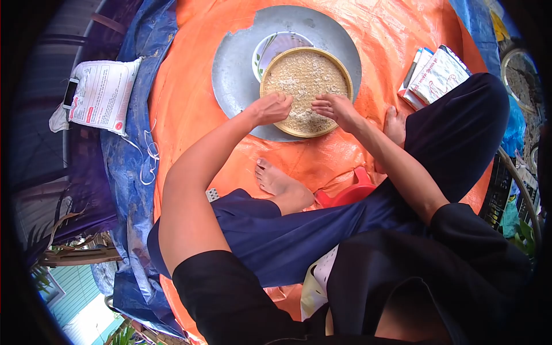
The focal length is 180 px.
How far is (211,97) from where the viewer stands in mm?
589

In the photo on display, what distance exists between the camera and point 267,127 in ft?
1.84

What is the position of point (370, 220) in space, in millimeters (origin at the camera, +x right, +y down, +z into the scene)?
(182, 111, 322)

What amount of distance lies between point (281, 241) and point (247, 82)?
1.684 ft

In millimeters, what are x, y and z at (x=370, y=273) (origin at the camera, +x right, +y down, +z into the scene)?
(116, 140, 180)

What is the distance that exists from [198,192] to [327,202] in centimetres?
40.1

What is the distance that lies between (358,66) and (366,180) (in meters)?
0.37

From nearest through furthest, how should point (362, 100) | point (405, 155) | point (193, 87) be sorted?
point (405, 155)
point (362, 100)
point (193, 87)

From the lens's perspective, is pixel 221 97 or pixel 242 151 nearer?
pixel 221 97

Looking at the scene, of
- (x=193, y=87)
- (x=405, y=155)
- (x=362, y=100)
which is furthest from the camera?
(x=193, y=87)

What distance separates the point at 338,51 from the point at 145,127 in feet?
2.84

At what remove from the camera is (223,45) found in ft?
1.58

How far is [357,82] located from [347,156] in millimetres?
251

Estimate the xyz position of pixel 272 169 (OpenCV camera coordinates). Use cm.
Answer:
(-3.1, 1.0, 57.9)

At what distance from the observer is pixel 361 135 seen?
0.36m

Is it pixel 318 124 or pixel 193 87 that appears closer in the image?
pixel 318 124

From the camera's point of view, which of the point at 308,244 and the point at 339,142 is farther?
the point at 339,142

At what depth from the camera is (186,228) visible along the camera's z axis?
0.531 feet

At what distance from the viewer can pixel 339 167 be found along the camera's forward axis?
56.9 centimetres

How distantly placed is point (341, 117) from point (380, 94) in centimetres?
27.6

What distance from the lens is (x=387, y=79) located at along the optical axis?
480 mm

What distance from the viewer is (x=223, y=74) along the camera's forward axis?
52.8 centimetres

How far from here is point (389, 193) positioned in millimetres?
339
